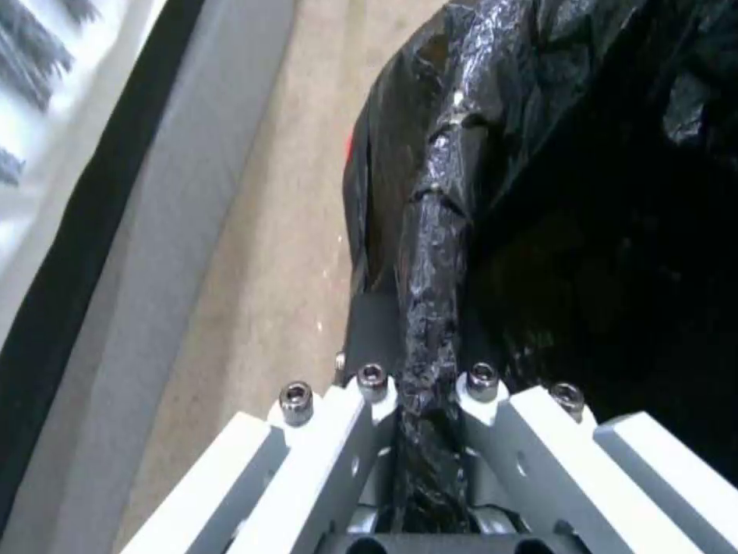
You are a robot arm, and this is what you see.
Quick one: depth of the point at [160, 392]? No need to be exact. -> 51 centimetres
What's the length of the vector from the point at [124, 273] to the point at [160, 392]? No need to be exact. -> 14 centimetres
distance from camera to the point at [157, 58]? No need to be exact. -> 45 centimetres
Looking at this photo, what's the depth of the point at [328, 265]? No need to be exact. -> 56 centimetres
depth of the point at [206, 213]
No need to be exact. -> 58 centimetres
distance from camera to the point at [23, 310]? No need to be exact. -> 29 centimetres
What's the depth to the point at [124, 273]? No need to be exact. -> 43 centimetres
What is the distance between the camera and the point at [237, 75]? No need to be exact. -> 62 centimetres
